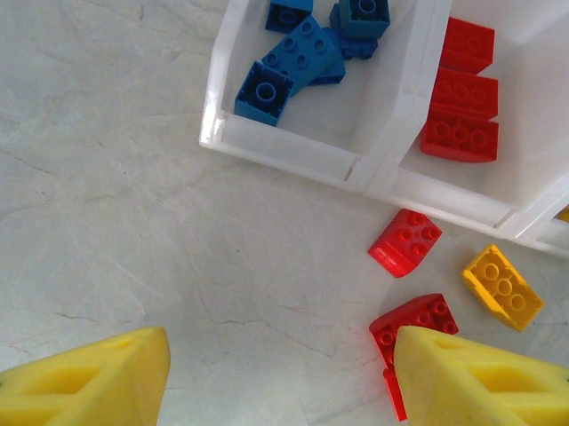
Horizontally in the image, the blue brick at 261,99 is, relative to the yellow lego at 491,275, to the left.
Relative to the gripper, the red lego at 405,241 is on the right.
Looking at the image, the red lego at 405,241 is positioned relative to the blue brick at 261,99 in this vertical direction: down.
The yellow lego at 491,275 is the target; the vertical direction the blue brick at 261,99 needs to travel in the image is down.
